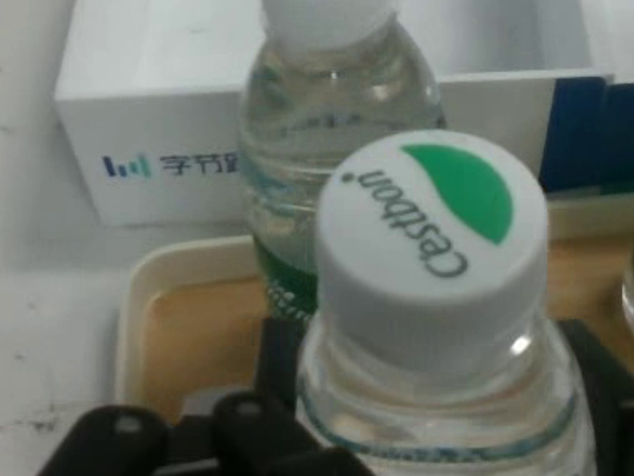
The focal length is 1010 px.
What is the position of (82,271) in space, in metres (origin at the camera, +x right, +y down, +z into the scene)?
(-0.097, 0.014, 0.413)

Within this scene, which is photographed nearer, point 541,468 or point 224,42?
point 541,468

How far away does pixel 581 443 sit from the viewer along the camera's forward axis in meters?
0.154

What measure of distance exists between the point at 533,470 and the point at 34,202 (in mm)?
328

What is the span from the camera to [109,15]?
426mm

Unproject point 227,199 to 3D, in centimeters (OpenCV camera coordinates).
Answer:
(-3.6, -1.6, 40.7)

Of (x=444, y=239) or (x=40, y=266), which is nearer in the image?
(x=444, y=239)

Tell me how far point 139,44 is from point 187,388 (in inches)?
7.26

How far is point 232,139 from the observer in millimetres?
376

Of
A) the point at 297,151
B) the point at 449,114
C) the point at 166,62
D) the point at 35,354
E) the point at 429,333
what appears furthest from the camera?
the point at 166,62

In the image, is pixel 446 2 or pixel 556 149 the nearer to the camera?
pixel 556 149

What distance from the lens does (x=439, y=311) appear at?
0.444ft

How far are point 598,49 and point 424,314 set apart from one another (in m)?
0.248

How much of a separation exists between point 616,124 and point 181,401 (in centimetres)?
18.5

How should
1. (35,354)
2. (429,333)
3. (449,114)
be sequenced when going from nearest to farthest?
(429,333) < (449,114) < (35,354)

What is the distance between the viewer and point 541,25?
0.458 m

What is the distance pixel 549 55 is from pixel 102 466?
14.03 inches

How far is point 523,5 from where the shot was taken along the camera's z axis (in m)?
0.480

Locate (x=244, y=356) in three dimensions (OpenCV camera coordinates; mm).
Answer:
(-27, 44, 380)

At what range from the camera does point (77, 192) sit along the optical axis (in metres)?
0.438

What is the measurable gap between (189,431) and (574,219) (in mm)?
280

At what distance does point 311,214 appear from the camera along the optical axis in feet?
0.886

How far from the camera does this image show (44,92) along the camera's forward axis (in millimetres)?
475
